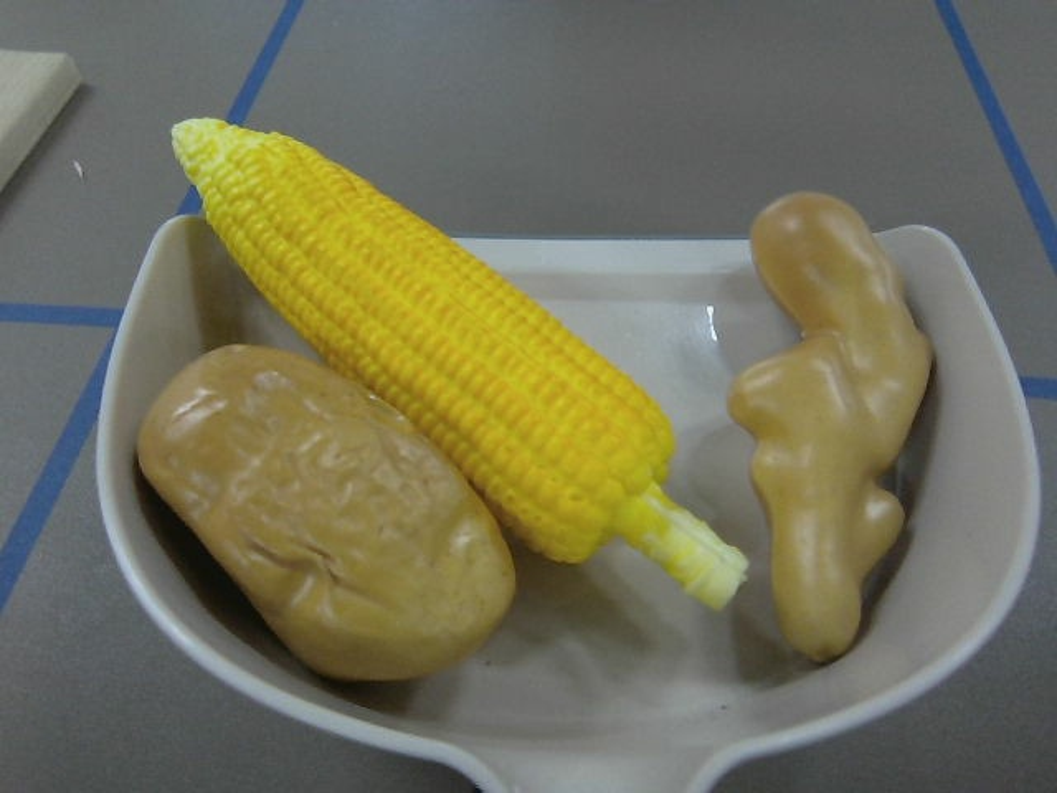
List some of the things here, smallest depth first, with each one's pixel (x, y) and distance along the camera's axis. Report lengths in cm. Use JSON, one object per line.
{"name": "brown potato", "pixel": [362, 547], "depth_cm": 16.0}
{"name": "yellow corn cob", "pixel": [567, 450], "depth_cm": 19.3}
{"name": "brown ginger root", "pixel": [828, 415], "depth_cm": 21.7}
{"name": "light wooden board", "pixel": [35, 88], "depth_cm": 38.7}

